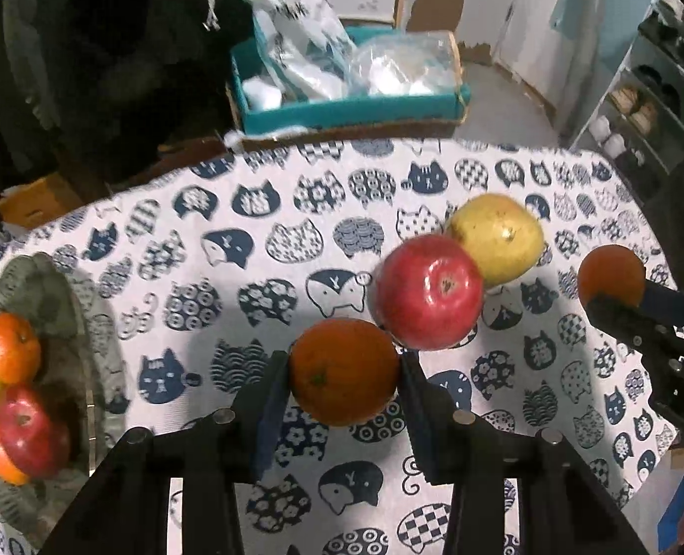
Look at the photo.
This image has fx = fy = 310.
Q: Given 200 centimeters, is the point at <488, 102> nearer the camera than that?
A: yes
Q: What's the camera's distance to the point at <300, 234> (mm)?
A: 228 millimeters.
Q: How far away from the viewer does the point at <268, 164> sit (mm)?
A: Roughly 241 millimeters.
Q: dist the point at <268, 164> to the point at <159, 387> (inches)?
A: I get 7.5 inches.
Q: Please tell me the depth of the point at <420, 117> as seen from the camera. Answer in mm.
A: The camera is 401 millimeters from the point at <420, 117>.
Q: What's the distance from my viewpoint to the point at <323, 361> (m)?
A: It's 0.104 meters away.
